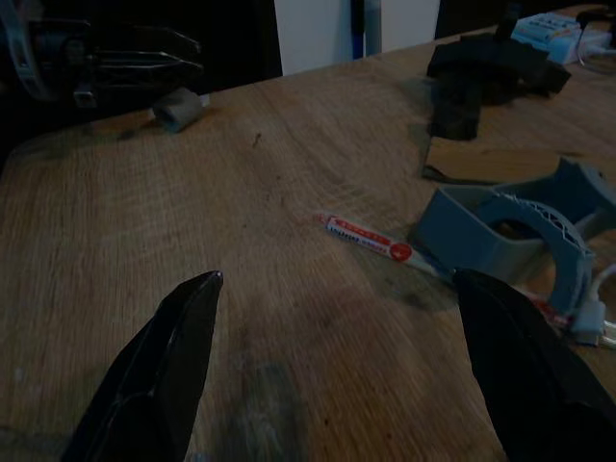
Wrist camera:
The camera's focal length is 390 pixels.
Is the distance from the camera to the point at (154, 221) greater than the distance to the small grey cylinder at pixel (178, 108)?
no
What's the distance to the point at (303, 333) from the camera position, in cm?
17.4 centimetres
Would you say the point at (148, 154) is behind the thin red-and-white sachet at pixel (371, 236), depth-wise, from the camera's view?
yes
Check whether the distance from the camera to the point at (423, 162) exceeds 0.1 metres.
yes
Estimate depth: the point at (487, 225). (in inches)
7.1 inches
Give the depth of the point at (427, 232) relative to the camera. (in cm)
19.0 centimetres
